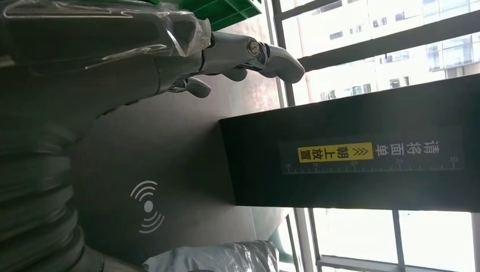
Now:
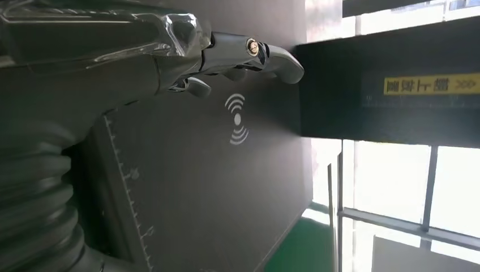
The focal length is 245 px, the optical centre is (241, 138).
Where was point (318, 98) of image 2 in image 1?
[245, 167]
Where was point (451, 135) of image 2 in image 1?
[360, 197]
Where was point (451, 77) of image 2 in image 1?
[348, 146]
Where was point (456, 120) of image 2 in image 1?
[361, 183]
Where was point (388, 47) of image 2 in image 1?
[295, 121]
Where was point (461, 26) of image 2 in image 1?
[345, 104]
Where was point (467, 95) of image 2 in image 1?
[363, 161]
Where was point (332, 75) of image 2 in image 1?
[254, 146]
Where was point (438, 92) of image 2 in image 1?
[342, 159]
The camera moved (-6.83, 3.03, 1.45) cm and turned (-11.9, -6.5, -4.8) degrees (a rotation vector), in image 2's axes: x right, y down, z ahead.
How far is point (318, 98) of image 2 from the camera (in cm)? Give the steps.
In image 1: (245, 167)
Lens distortion: small
With the camera's turn undone = (245, 167) rotated by (11.9, 6.5, 4.8) degrees = (273, 117)
Parallax in x = 273 - 318 = -45 px
Pixels from centre = 273 - 241 = 32 px
Depth = (focal length * move right - pixels from centre * move ahead) / parallax = (245 * (-6.83) - 32 * 1.45) / (-45) = (-1673.35 - 46.4) / (-45) = -1719.75 / (-45) = 38.2 cm
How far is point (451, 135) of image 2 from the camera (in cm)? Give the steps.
In image 1: (360, 197)
Lens distortion: small
With the camera's turn undone = (360, 197) rotated by (11.9, 6.5, 4.8) degrees = (388, 158)
Parallax in x = 388 - 451 = -63 px
Pixels from centre = 388 - 241 = 147 px
Depth = (focal length * move right - pixels from centre * move ahead) / parallax = (245 * (-6.83) - 147 * 1.45) / (-63) = (-1673.35 - 213.15) / (-63) = -1886.5 / (-63) = 29.9 cm
